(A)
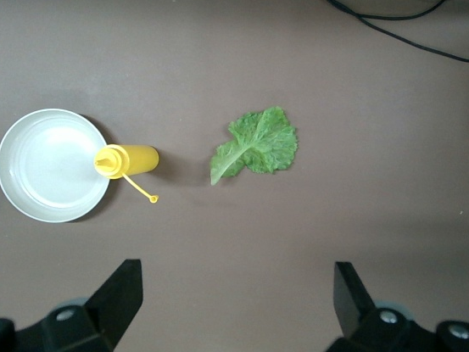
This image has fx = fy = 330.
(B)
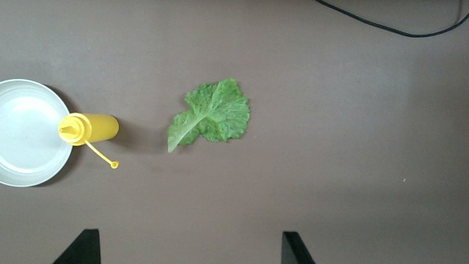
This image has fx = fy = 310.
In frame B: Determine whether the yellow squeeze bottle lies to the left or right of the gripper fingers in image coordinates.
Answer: left
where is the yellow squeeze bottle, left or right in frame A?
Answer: left
